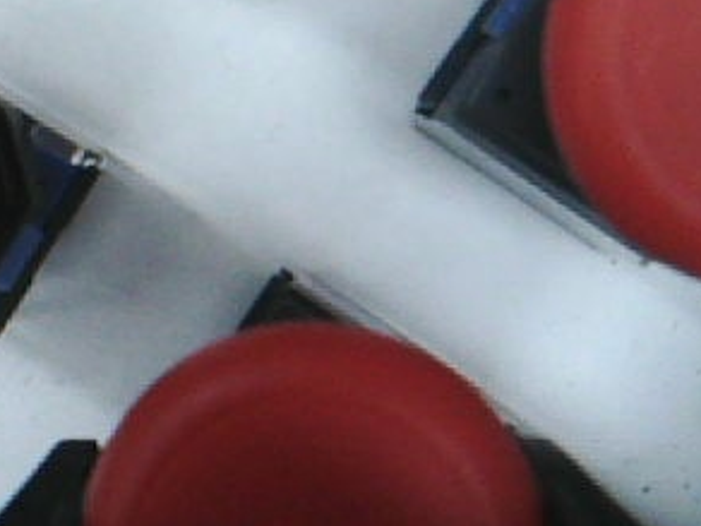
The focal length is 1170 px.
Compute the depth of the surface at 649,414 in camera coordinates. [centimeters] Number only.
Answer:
17
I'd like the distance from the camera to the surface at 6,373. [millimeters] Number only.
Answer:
166
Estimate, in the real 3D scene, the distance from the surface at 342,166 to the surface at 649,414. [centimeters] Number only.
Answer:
6
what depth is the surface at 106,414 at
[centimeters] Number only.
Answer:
17
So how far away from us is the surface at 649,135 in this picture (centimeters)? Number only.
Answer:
9
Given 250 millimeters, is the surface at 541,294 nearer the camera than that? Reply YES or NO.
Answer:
YES
